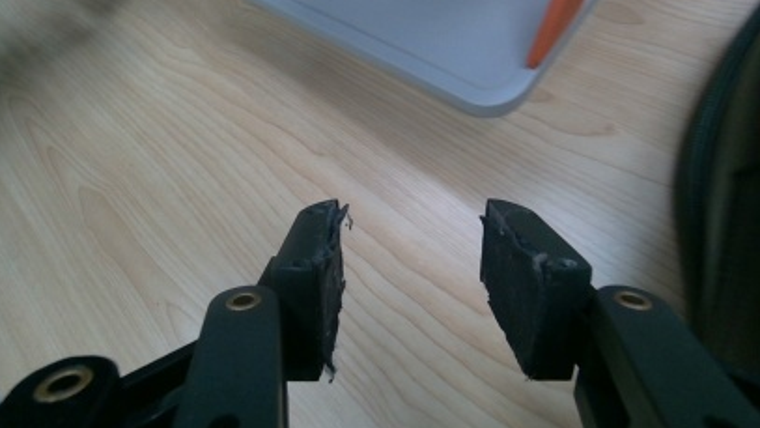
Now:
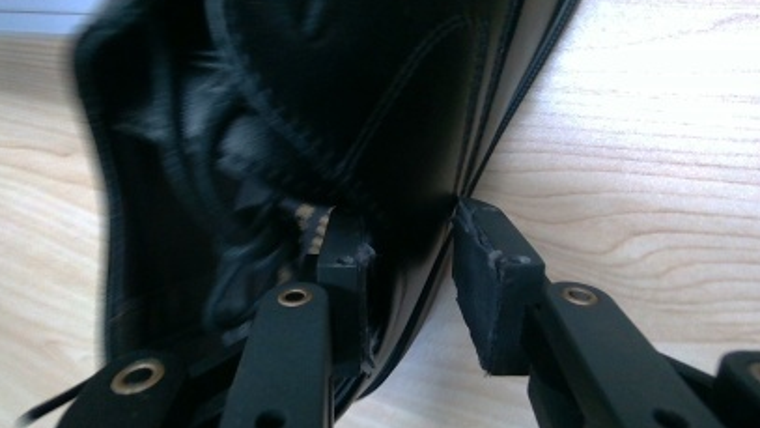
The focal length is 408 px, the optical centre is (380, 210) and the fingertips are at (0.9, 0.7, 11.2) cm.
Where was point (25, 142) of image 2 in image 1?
[283, 124]
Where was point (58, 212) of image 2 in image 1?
[266, 186]
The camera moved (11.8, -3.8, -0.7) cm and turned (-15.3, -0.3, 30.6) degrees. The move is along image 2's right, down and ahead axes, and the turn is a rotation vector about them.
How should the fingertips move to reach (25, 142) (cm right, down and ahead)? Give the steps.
Same point in image 1: (283, 124)
Lens distortion: small
Without the rotation = (283, 124) rotated by (15.3, 0.3, -30.6) degrees = (215, 75)
Disparity in x = 215 - 25 = 190 px
Pixels from centre = 215 - 380 = -165 px
Depth = (focal length * move right - pixels from centre * move ahead) / disparity = (408 * 11.8 - (-165) * (-0.7)) / 190 = (4814.4 - 115.5) / 190 = 4698.9 / 190 = 24.7 cm
Right of the camera ≈ -21.8 cm
Down from the camera ≈ -4.2 cm
From the fingertips = (right, down, depth) - fingertips = (-21.8, -4.2, 24.7) - (0.9, 0.7, 11.2) = (-22.7, -4.9, 13.5) cm
Between the fingers? no
